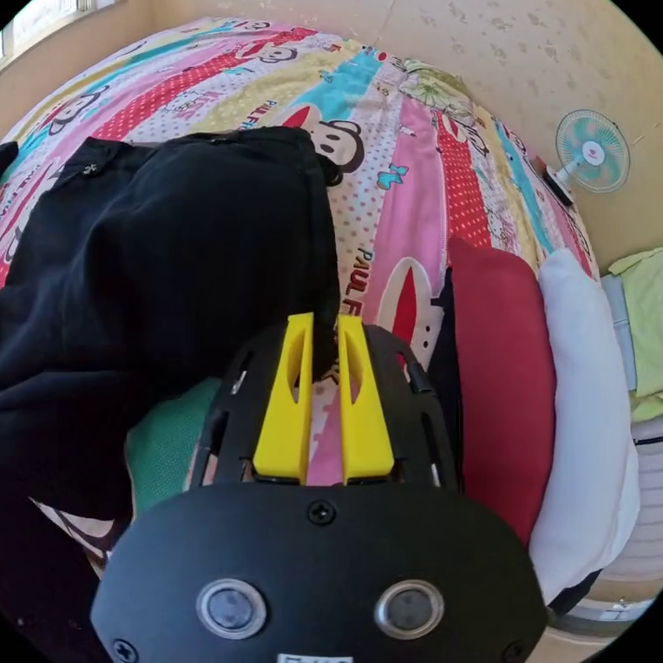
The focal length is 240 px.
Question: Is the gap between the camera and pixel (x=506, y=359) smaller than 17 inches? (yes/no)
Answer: yes

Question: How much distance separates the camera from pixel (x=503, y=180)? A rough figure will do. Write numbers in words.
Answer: twenty-two inches

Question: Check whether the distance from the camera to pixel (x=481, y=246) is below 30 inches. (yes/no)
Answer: yes

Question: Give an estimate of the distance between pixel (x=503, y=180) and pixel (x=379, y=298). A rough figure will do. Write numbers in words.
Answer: twenty-seven inches

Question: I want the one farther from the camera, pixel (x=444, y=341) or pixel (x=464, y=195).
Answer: pixel (x=464, y=195)

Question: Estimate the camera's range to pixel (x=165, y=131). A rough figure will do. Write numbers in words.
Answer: eleven inches

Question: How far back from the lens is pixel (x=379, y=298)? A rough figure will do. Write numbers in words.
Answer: twelve inches

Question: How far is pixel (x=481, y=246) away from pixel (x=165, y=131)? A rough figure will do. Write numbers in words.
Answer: twenty-four inches

